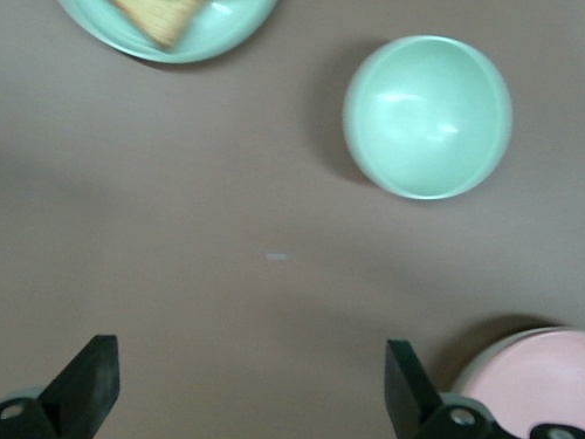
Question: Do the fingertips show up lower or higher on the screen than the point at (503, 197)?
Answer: Lower.

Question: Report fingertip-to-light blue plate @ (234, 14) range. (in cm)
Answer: 32.2 centimeters.

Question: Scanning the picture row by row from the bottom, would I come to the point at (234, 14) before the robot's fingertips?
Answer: No.

